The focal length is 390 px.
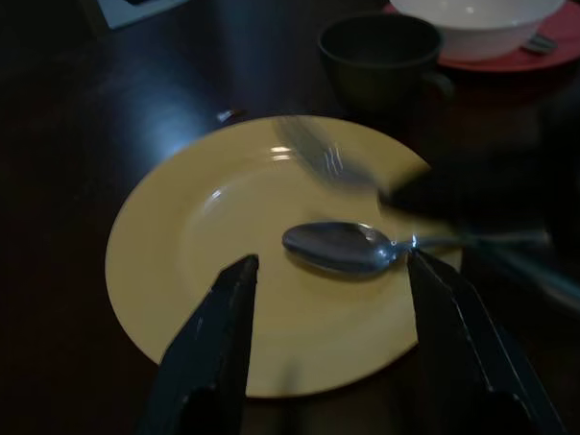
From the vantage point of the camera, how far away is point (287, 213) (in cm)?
25.5

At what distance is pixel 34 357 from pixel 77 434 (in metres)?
0.053

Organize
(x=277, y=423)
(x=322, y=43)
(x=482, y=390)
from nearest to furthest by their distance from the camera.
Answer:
(x=482, y=390) → (x=277, y=423) → (x=322, y=43)

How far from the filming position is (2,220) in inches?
11.08

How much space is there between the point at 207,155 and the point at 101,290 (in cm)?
11.9

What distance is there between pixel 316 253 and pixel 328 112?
166 mm

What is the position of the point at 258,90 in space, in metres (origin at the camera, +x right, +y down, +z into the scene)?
(-0.030, -0.123, 0.378)

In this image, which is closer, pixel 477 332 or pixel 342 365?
pixel 477 332

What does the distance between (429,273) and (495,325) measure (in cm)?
2.0

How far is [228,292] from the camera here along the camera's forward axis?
0.277 feet

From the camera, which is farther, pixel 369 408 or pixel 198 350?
pixel 369 408

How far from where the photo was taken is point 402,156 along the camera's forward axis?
273 millimetres

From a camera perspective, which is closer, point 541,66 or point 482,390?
point 482,390

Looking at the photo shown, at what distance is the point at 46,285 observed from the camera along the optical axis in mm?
239

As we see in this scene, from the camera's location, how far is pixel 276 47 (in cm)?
43.7

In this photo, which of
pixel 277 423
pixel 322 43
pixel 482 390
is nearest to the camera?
pixel 482 390

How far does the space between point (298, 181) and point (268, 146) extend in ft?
0.147

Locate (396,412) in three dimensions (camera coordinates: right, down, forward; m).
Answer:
(0.048, 0.088, 0.175)

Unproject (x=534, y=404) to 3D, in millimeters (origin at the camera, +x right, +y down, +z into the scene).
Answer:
(39, 30, 60)

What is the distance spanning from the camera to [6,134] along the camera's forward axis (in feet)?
1.182

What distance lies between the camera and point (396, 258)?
0.716 ft

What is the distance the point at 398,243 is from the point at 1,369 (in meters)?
0.224

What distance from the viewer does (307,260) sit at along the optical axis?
0.226 m
